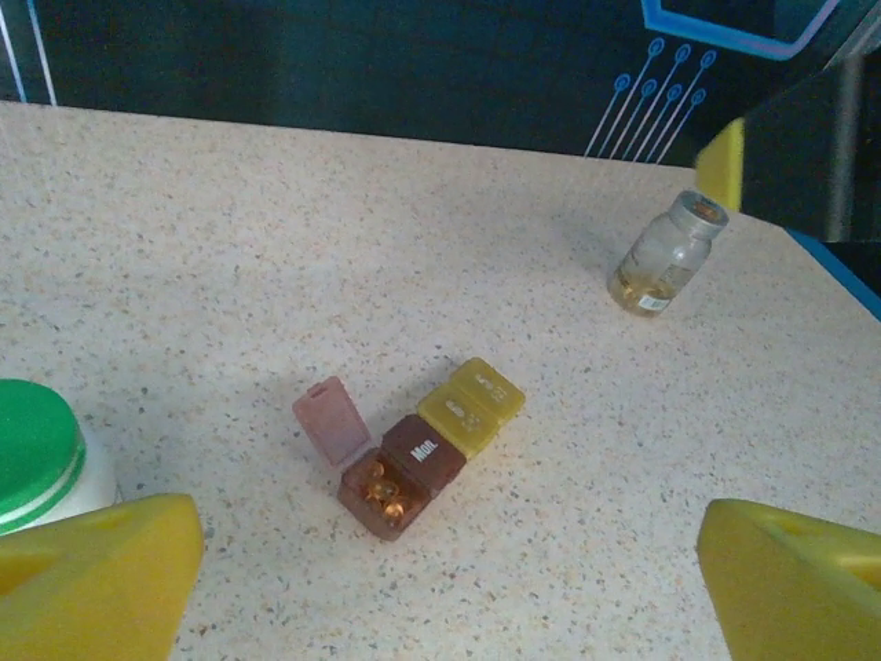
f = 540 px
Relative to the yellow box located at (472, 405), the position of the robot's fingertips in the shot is lower.
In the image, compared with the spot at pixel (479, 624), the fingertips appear higher.
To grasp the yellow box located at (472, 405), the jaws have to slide right.
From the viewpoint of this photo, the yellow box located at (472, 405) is 29.5 cm away.
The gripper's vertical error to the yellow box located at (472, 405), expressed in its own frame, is 9.8 cm down.
